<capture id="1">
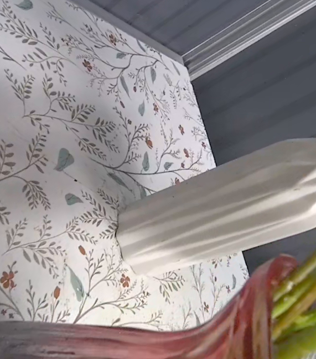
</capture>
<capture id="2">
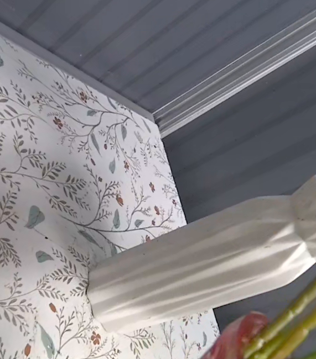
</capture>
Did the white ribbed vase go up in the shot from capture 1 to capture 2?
no
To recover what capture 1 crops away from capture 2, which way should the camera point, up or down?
up
